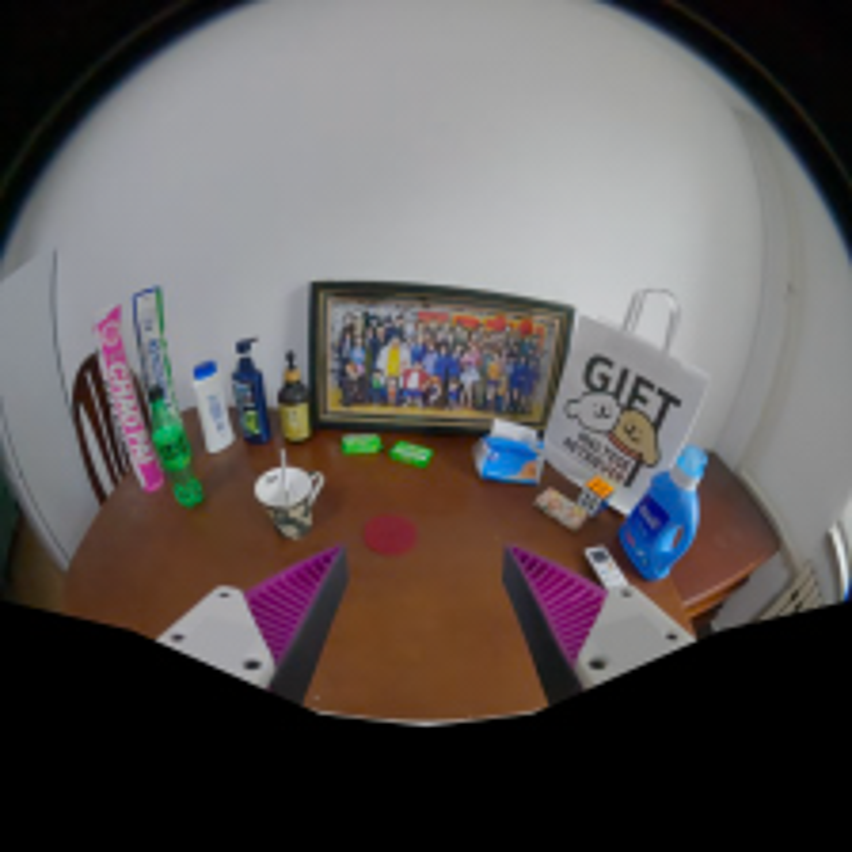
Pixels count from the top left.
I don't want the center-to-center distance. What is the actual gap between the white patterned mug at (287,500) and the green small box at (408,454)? Approx. 0.16 m
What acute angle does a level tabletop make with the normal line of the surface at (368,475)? Approx. 90°
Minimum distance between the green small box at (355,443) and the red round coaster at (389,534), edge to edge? Approx. 0.19 m
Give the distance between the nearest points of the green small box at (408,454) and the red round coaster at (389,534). Approx. 0.15 m
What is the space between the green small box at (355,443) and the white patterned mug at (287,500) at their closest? Approx. 0.10 m
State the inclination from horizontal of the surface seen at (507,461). Approx. 71°
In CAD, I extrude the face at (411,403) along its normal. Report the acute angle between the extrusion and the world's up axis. Approx. 80°
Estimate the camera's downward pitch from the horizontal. Approx. 32°
